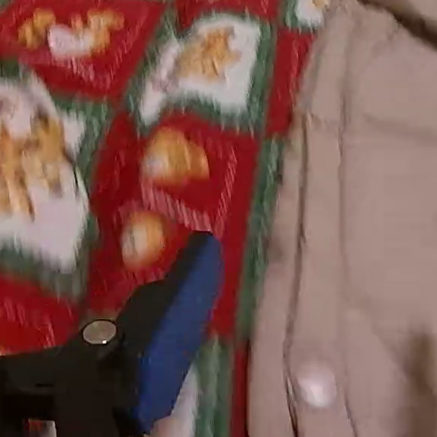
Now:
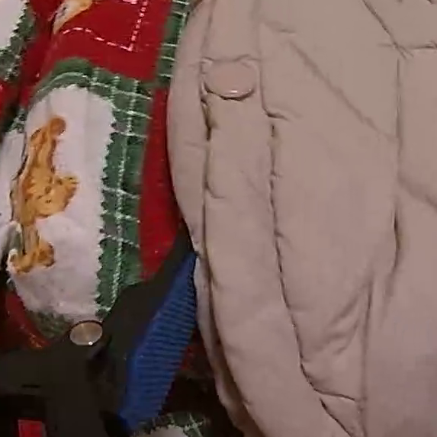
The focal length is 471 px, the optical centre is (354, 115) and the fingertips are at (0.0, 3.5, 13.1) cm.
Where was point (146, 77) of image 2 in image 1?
[226, 330]
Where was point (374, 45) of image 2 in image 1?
out of view
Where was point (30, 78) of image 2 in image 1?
[101, 299]
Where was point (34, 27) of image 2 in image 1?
[100, 239]
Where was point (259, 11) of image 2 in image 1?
[344, 284]
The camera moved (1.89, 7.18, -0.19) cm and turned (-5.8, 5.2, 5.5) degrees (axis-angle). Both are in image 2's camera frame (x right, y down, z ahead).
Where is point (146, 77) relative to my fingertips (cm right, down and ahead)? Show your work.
Match in image 1: (226, 330)
Lens distortion: too large to triangulate
Depth by eye: about 13.7 cm
Right of the camera: about -6.5 cm
Down from the camera: about -1.2 cm
Offset = (right, down, depth) - fingertips = (-6.5, -1.2, 13.7) - (0.0, 3.5, 13.1) = (-6.5, -4.7, 0.6) cm
Between the fingers? no
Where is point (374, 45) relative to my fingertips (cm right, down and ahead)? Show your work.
Match in image 1: out of view, so can't triangulate
Depth by eye: about 15.3 cm
Right of the camera = (x - centre x) * depth / focal length = (374 - 354) * 15.3 / 471 = 0.6 cm
Down from the camera = (y - centre y) * depth / focal length = (45 - 115) * 15.3 / 471 = -2.3 cm
Offset = (right, down, depth) - fingertips = (0.6, -2.3, 15.3) - (0.0, 3.5, 13.1) = (0.6, -5.8, 2.2) cm
Between the fingers? no
